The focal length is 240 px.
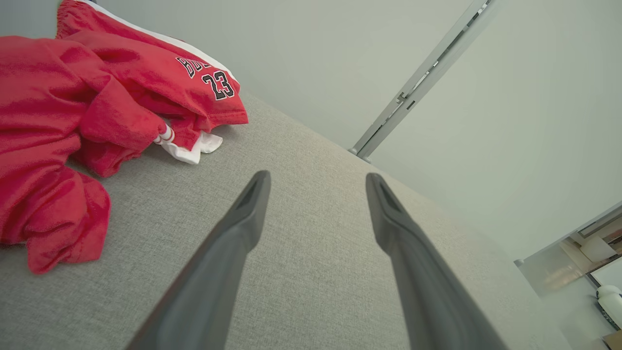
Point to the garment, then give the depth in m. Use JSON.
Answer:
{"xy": [73, 111], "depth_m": 0.160}

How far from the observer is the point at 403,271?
2.75 inches

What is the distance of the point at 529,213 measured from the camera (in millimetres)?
964

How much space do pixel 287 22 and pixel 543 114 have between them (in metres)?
0.89

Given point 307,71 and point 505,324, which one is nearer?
point 505,324

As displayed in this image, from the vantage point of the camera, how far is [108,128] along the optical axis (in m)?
0.17

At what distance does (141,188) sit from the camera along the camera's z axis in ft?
0.69

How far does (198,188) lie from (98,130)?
97 mm

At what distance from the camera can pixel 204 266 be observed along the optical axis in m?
0.06

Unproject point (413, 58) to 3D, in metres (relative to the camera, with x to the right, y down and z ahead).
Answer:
(0.316, -0.336, 0.713)

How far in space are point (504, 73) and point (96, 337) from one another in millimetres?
1012

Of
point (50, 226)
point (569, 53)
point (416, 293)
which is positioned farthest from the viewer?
point (569, 53)

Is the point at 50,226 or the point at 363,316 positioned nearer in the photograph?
the point at 50,226

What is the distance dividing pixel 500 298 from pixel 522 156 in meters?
0.66

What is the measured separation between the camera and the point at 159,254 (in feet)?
0.61

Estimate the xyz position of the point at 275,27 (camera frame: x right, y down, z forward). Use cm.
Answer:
(-10.2, -42.3, 70.6)

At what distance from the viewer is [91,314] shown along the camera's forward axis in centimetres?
14.3

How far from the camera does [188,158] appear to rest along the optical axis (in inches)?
9.61
